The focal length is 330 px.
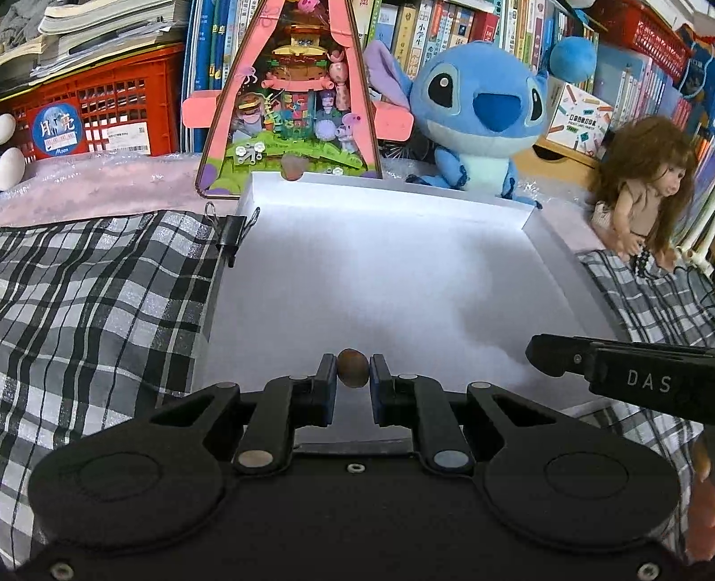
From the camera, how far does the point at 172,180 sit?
0.295 m

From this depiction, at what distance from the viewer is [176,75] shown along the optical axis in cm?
28.5

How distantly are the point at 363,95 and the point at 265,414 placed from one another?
0.255 m

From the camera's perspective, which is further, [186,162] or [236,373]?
[186,162]

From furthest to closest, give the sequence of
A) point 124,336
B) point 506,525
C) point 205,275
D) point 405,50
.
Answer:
point 405,50, point 205,275, point 124,336, point 506,525

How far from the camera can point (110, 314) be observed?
0.166 meters

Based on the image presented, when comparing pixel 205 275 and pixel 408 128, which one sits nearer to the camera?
pixel 205 275

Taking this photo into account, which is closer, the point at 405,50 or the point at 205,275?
the point at 205,275

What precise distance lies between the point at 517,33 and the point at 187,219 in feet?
1.584

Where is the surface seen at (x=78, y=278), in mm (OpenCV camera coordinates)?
(-206, -2, 186)

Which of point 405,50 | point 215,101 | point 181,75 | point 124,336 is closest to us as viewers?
point 124,336

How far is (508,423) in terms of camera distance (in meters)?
0.069

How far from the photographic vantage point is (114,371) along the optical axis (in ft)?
0.477

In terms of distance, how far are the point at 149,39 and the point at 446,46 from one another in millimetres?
342

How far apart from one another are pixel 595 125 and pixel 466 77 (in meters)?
0.303

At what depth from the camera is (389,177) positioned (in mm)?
356

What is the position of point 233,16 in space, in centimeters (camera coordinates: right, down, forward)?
(-13.0, -28.2, 25.4)

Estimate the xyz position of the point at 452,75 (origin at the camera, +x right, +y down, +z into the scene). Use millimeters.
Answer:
(89, -187, 253)

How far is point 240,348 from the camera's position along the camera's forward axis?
0.182 meters

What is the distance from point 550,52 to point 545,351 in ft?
1.488

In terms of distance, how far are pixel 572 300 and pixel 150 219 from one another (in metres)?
0.386

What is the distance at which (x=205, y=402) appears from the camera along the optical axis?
0.082 m

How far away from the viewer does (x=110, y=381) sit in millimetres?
141
